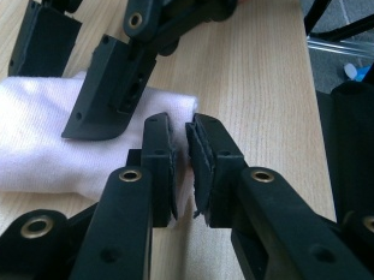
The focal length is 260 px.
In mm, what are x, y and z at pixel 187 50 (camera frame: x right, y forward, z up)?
(0, 160, 55)

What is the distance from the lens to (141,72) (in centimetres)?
9.6

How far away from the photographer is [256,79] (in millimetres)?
156

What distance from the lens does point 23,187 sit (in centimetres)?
9.2

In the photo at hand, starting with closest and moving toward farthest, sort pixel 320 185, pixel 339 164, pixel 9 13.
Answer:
pixel 320 185 → pixel 9 13 → pixel 339 164

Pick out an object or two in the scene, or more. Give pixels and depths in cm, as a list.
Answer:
- cloth (45, 141): 8.6 cm

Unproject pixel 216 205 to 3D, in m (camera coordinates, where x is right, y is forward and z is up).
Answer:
(0.009, 0.081, -0.020)

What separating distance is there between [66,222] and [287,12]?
0.20 m

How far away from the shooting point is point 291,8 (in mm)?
194

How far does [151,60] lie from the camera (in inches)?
3.82

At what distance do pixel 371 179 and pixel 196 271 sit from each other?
0.16 m

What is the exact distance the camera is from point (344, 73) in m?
1.11

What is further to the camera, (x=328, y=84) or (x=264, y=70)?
(x=328, y=84)

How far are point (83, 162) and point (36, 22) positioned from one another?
0.07 metres

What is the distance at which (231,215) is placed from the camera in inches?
3.22

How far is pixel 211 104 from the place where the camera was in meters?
0.14

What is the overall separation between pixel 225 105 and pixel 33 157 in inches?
3.81

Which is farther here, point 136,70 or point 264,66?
point 264,66
